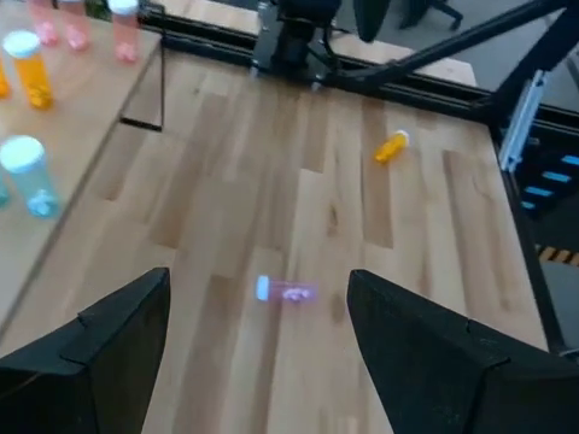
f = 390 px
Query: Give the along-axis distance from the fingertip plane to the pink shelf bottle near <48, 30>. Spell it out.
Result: Three hundred forty-four millimetres.
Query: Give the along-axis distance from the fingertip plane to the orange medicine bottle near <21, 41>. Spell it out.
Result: Two hundred forty-one millimetres.
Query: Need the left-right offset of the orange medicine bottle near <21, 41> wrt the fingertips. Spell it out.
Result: Left by one hundred seventy-nine millimetres.
